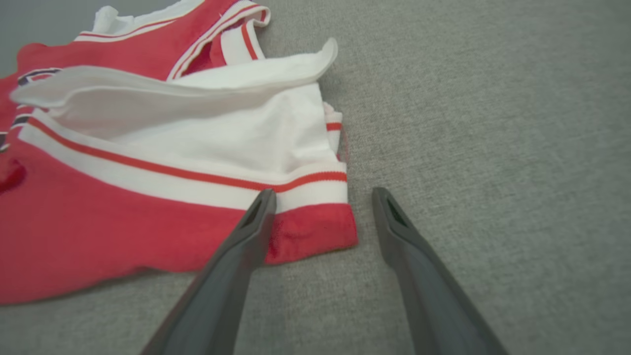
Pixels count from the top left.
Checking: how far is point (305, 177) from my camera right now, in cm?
9.6 centimeters
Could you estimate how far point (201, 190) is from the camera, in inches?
4.2 inches
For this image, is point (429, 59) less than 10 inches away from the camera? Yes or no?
yes
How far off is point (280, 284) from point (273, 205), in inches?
1.1 inches
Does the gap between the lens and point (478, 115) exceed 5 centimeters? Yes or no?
yes
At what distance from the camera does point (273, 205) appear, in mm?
95 millimeters
